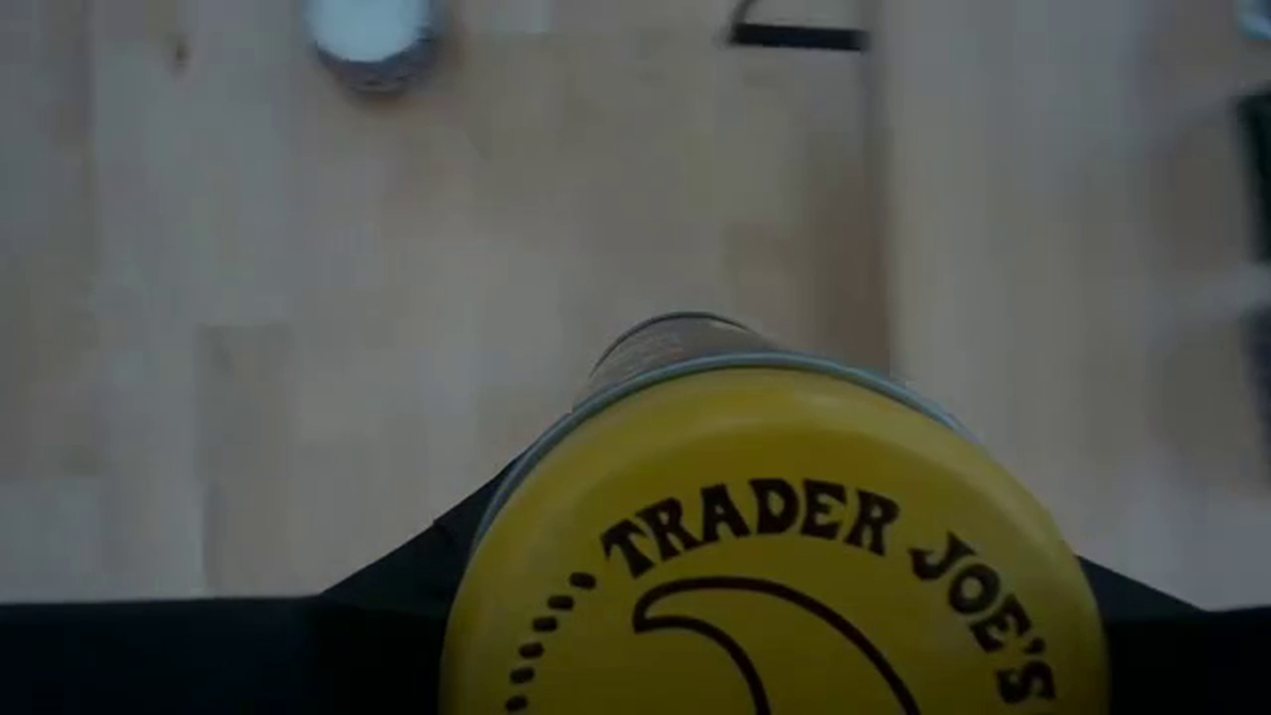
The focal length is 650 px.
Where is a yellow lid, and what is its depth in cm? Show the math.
Location: (765, 553)
Endpoints: (478, 543), (1060, 540)
Span in pixels = sqrt((1060 - 478)^2 + (543 - 540)^2) = 582 px
True span: about 4.7 cm
Distance = focal length * true span / span in pixels = 650 * 4.7 / 582 = 5.2 cm
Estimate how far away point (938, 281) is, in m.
0.201
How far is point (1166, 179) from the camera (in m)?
0.214
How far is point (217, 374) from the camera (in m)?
0.304
